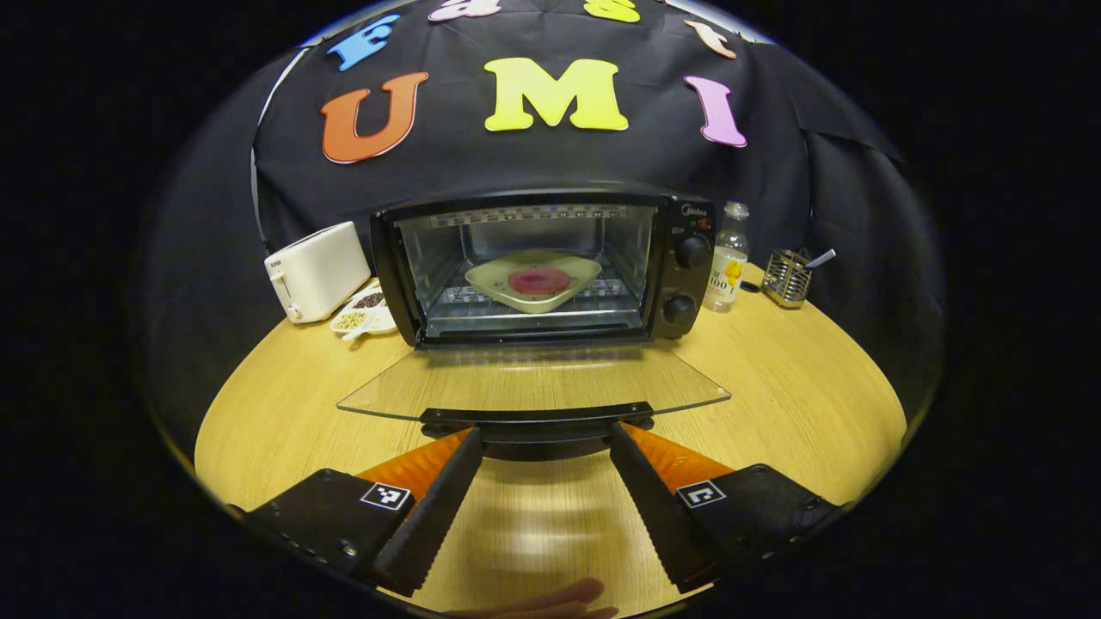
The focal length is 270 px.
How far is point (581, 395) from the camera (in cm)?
27.0
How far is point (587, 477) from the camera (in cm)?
18.5
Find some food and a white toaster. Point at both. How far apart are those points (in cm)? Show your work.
Food: at (540, 280), depth ≈ 35.5 cm
White toaster: at (319, 272), depth ≈ 37.1 cm
Offset in the image plane ≈ 41.1 cm
Depth offset = 37.1 − 35.5 = 1.6 cm
Distance = √(offset in the image plane² + depth offset²) = √(41.1² + 1.6²) = 41.1 cm
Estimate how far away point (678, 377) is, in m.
0.279
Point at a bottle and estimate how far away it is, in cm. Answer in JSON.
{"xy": [732, 246], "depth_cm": 32.5}
